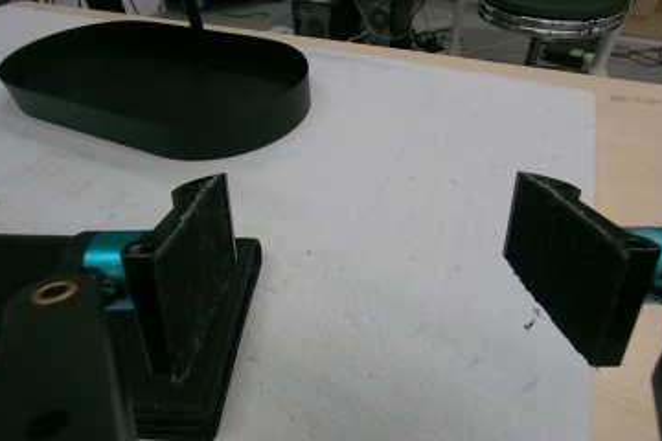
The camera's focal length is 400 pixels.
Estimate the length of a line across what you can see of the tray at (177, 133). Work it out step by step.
Real span ≈ 24.7 cm
Edge pixels: (8, 88), (308, 88)
Span in the image = 308 - 8 = 300 px
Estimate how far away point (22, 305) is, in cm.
6.3
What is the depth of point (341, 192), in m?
0.25
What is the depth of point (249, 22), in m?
2.45
